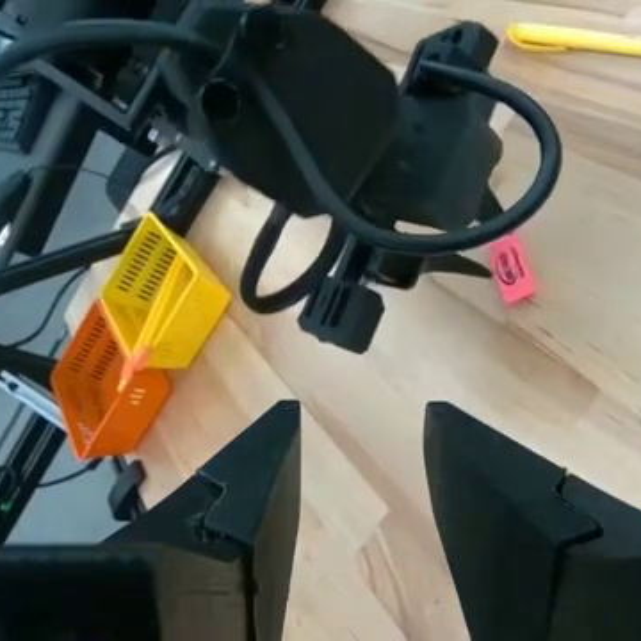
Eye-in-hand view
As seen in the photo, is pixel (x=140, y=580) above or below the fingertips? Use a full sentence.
Pixel (x=140, y=580) appears below the fingertips in the photo.
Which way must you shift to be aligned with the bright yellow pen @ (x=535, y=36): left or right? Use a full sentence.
With respect to the fingers, the bright yellow pen @ (x=535, y=36) is located on the right.
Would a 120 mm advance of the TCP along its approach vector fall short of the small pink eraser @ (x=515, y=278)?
Yes.
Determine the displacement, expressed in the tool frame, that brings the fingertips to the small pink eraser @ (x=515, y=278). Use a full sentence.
The hand-frame displacement from the fingertips to the small pink eraser @ (x=515, y=278) is 114 mm to the right, 43 mm down and 250 mm forward.
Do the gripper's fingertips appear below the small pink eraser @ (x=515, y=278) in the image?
Yes.
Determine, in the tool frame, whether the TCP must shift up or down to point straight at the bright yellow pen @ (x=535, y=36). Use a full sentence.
To aim directly at the bright yellow pen @ (x=535, y=36), the end effector must shift, in its own frame, up.
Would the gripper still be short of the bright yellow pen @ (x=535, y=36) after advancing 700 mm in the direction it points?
No.
